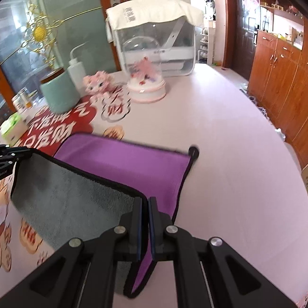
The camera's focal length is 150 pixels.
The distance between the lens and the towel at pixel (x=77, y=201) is 157 millimetres.
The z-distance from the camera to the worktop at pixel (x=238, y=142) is 265 millimetres.
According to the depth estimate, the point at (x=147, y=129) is 302 millimetres from the camera.
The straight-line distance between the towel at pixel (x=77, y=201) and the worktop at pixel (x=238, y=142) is 306 millimetres.
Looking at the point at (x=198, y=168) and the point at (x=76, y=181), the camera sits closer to the point at (x=76, y=181).
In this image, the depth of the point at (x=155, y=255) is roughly 63 millimetres.
